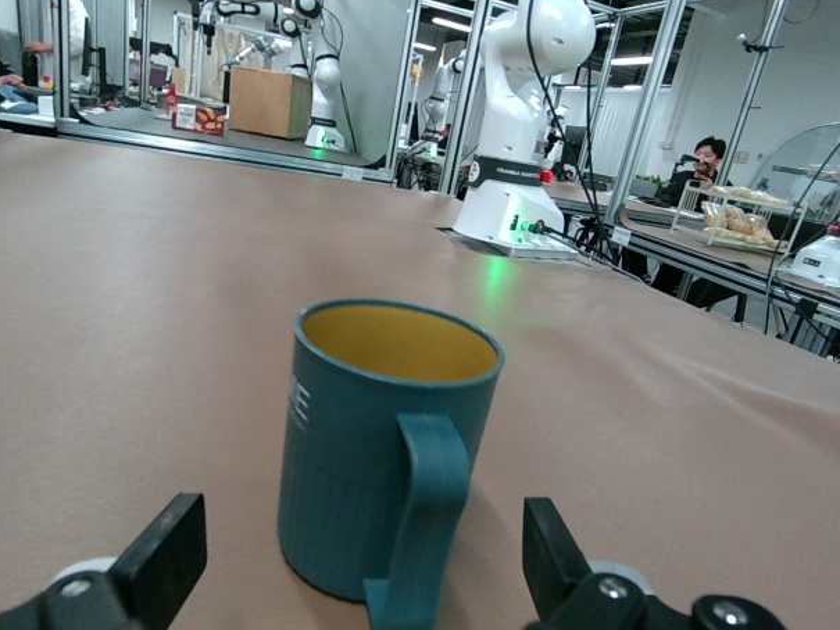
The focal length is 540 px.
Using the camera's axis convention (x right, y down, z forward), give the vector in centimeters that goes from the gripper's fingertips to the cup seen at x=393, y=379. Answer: [0.8, -3.9, 0.1]
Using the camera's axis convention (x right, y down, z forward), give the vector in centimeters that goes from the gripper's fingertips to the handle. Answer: [1.1, 3.2, 0.5]
